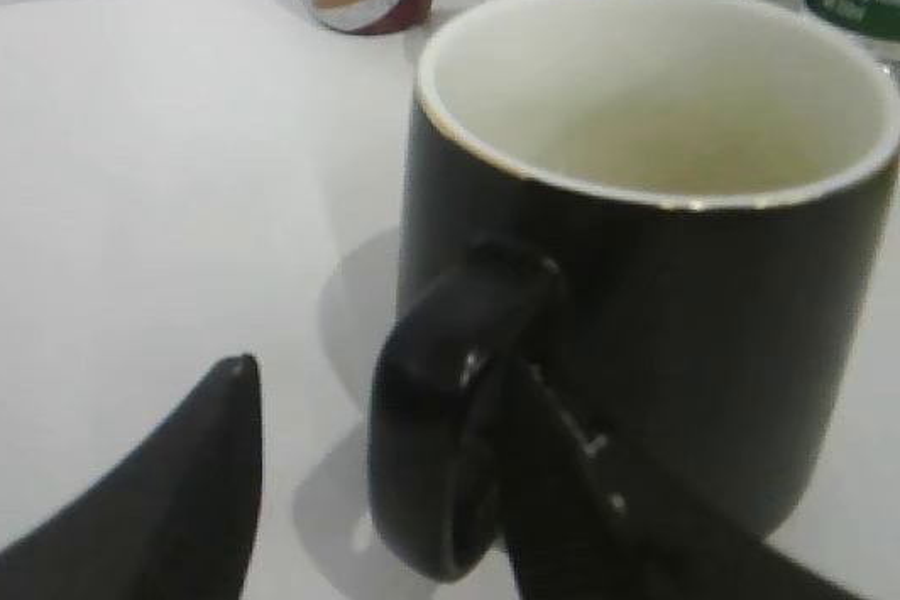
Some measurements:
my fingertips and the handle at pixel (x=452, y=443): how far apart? about 1.4 cm
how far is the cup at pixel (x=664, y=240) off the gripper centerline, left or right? right by 3.9 cm
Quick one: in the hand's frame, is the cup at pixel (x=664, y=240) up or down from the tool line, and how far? up by 2.9 cm
